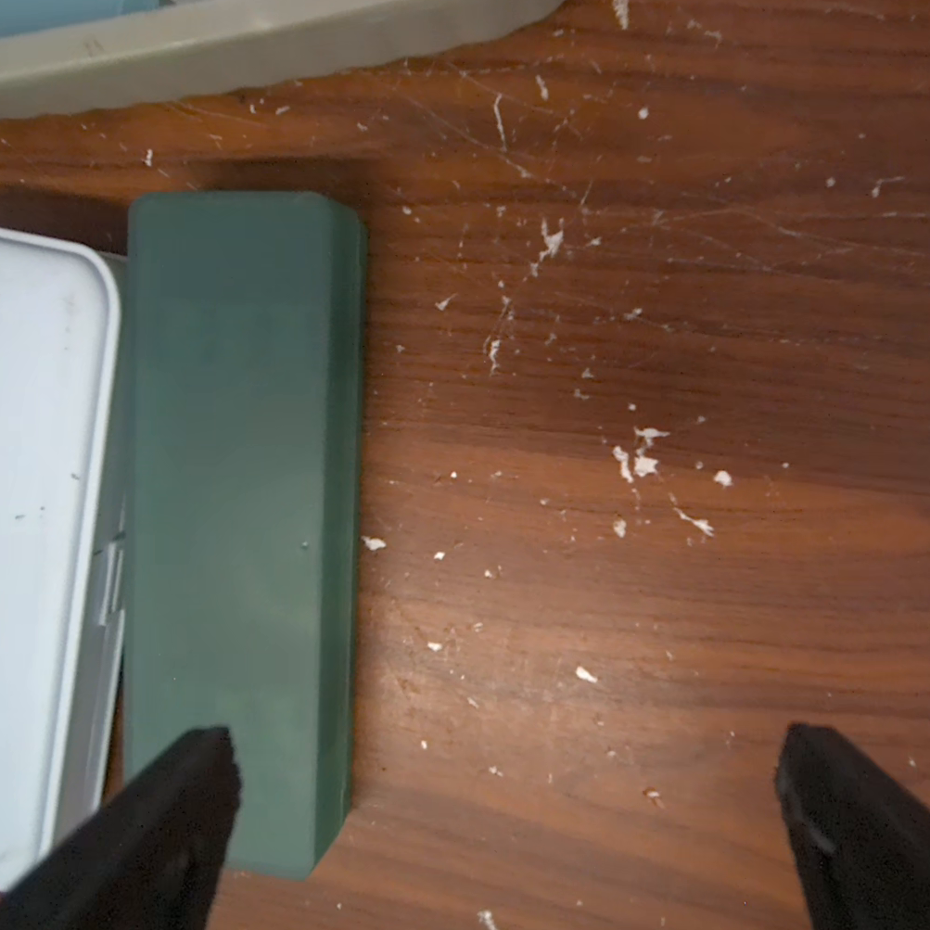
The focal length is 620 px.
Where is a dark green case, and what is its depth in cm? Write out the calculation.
Location: (237, 478)
Opposite edges: (234, 869), (245, 192)
Apparent span = √((245 - 234)² + (869 - 192)²) = 677 px
Real span ≈ 19.5 cm
Distance from the camera = focal length · real span / apparent span = 620 · 19.5 / 677 = 17.9 cm
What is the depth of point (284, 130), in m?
0.21
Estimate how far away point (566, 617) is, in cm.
20.2
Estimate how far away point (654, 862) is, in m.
0.20
